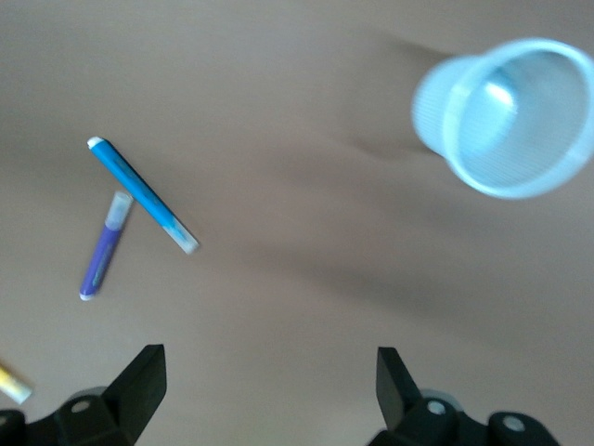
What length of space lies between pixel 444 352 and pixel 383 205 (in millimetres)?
188

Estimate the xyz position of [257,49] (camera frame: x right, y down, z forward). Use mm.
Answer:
(-34, -140, 287)

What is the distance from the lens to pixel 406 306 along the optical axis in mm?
372

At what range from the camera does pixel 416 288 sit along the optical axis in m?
0.364

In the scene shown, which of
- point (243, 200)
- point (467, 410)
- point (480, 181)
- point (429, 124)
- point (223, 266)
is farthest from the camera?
point (467, 410)

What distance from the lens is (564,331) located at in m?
0.376

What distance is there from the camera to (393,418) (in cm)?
12.3

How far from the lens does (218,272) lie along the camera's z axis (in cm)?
36.8

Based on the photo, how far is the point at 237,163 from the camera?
324 mm

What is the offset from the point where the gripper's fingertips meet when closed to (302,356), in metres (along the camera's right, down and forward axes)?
(0.014, 0.089, 0.241)

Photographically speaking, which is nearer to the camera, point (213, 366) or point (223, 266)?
point (223, 266)

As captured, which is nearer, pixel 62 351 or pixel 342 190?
pixel 342 190

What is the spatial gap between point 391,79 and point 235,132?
0.451 ft

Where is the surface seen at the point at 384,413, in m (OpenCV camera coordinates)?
(0.032, 0.072, 0.136)

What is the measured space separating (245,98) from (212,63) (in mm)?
38

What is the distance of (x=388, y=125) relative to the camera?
0.999 feet

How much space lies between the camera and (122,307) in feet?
1.281

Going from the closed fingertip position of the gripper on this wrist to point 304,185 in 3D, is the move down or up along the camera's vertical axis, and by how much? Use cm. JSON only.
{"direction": "up", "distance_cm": 9.5}

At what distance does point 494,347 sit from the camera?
387 millimetres

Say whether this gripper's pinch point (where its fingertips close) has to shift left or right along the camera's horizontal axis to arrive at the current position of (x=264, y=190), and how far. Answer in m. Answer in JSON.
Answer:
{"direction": "left", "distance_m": 0.022}

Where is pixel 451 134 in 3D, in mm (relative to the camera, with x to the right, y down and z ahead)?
(92, -54, 216)

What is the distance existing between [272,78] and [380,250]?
0.609 ft

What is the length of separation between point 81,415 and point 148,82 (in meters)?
0.273

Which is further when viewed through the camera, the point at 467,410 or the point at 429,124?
the point at 467,410

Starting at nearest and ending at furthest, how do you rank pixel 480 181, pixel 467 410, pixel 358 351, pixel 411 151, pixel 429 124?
pixel 480 181, pixel 429 124, pixel 411 151, pixel 358 351, pixel 467 410

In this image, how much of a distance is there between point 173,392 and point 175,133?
31.3 cm

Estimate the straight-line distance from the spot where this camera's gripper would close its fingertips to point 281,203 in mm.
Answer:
190
